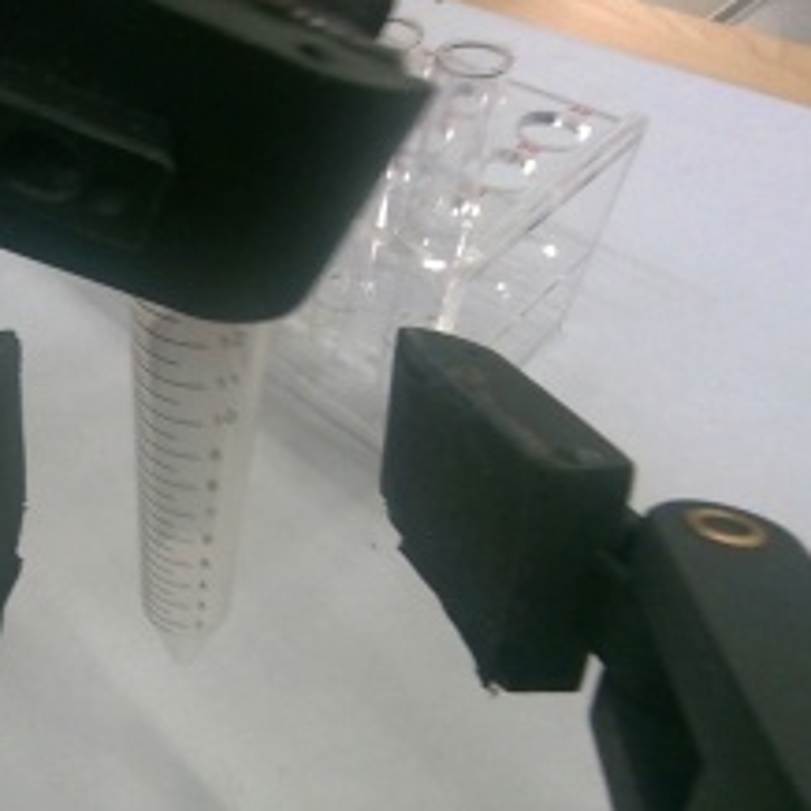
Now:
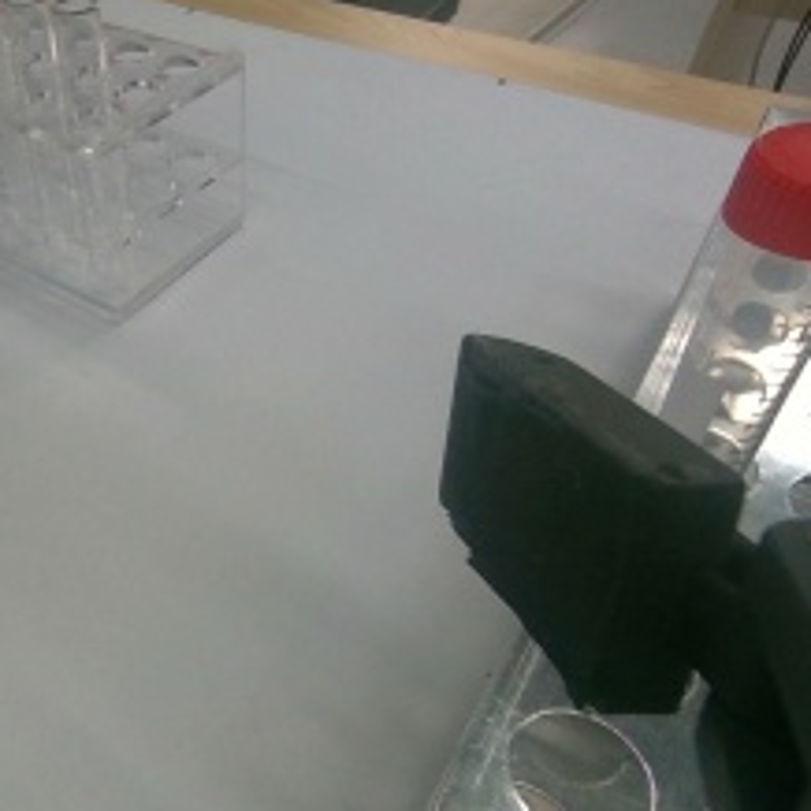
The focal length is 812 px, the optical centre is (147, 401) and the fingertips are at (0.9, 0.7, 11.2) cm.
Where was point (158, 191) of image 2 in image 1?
[488, 294]
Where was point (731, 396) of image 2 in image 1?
out of view
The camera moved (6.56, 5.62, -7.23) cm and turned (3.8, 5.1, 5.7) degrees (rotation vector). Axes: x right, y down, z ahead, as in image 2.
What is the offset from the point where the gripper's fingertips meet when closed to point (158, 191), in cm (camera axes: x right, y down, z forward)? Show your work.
In image 1: (488, 294)
Lens distortion: small
Corrected for the turn = (488, 294) rotated by (-3.8, -5.1, -5.7) degrees = (395, 322)
Disparity in x = 395 - 158 = 237 px
Pixels from centre = 395 - 147 = 248 px
Depth = (focal length * move right - pixels from centre * move ahead) / disparity = (812 * 6.56 - 248 * (-7.23)) / 237 = (5326.72 - (-1793.04)) / 237 = 7119.76 / 237 = 30.0 cm
Right of the camera = (x - centre x) * depth / focal length = (158 - 147) * 30.0 / 812 = 0.4 cm
Down from the camera = (y - centre y) * depth / focal length = (191 - 401) * 30.0 / 812 = -7.8 cm
From the fingertips = (right, down, depth) - fingertips = (0.4, -7.8, 30.0) - (0.9, 0.7, 11.2) = (-0.5, -8.5, 18.8) cm
Between the fingers? no
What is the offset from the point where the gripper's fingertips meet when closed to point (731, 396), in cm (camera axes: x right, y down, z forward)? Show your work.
In image 1: out of view, so can't triangulate
Depth by eye ≈ 13.1 cm
Right of the camera = (x - centre x) * depth / focal length = (731 - 147) * 13.1 / 812 = 9.4 cm
Down from the camera = (y - centre y) * depth / focal length = (396 - 401) * 13.1 / 812 = -0.1 cm
From the fingertips = (right, down, depth) - fingertips = (9.4, -0.1, 13.1) - (0.9, 0.7, 11.2) = (8.5, -0.8, 1.9) cm
Between the fingers? no
